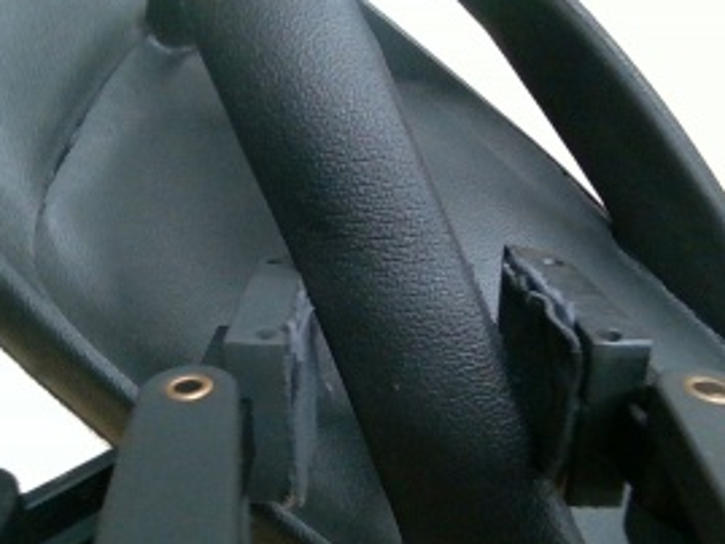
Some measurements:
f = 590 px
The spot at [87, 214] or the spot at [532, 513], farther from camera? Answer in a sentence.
My answer is the spot at [87, 214].

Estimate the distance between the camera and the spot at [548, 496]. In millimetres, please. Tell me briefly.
76 millimeters from the camera.

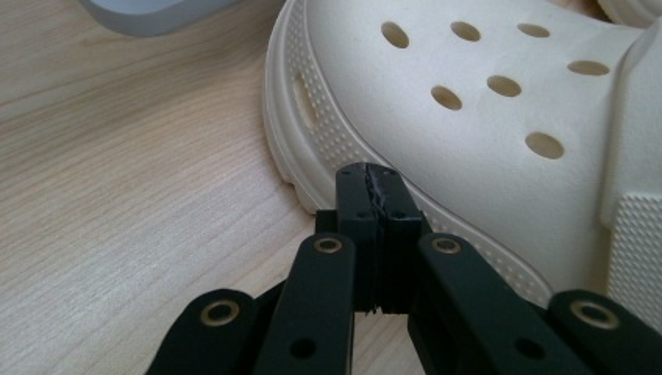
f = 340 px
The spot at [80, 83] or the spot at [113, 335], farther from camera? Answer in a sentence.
My answer is the spot at [80, 83].

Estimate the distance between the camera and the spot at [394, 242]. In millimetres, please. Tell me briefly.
81 millimeters from the camera.

